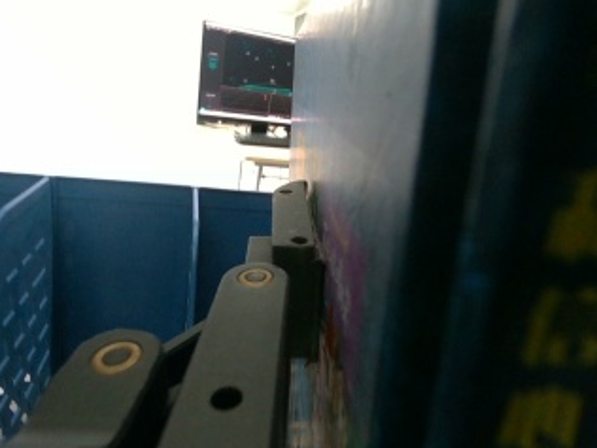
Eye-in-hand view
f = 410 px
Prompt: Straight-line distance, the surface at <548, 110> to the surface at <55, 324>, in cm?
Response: 29.6 cm

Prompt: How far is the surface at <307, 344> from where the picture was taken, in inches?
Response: 4.0 in

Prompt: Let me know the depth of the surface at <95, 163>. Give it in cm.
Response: 151.4 cm

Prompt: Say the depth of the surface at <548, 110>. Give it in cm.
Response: 3.8 cm

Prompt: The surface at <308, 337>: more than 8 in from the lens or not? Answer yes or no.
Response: no

